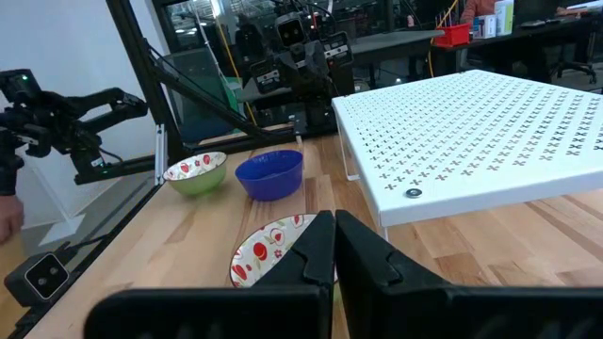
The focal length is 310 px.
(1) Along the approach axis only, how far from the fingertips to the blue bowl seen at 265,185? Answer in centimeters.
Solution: 35cm
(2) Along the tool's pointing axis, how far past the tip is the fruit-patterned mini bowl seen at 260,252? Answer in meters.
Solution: 0.17m
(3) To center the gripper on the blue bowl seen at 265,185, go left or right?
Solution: left
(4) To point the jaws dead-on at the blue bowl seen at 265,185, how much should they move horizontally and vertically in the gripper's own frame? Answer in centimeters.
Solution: left 8cm; down 13cm
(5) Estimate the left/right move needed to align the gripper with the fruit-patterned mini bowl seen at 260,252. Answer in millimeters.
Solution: left 60mm
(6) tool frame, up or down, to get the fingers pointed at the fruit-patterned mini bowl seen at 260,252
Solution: down
